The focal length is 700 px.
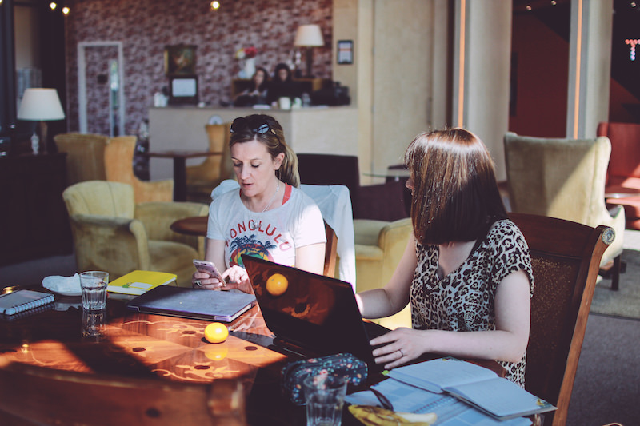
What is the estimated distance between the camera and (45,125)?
6703 mm

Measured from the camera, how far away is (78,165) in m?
7.13

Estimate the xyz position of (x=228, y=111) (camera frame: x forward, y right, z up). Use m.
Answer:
(9.37, -1.23, 1.36)

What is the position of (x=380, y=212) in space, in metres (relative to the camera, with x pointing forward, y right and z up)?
(5.13, 0.44, 0.01)

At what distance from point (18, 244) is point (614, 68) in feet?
25.4

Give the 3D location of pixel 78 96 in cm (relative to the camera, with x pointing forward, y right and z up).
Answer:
(1295, -447, 217)

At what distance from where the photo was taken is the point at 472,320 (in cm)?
181

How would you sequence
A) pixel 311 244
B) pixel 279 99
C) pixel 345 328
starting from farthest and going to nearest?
pixel 279 99
pixel 311 244
pixel 345 328

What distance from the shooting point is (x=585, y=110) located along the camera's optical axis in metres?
7.57

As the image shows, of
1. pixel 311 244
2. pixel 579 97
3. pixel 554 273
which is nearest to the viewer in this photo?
pixel 554 273

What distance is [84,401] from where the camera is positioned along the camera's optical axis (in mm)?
899

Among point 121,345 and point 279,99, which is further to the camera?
point 279,99

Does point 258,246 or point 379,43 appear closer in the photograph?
point 258,246

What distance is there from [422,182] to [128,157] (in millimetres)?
6080

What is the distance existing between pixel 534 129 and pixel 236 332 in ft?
41.6

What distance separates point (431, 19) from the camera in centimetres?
1015

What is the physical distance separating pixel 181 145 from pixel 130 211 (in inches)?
200

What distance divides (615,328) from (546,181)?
1.27 m

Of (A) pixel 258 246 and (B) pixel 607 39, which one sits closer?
(A) pixel 258 246

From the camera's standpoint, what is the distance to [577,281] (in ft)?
6.10

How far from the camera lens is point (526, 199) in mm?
5320

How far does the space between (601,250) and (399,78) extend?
338 inches

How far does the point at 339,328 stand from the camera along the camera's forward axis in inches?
60.6
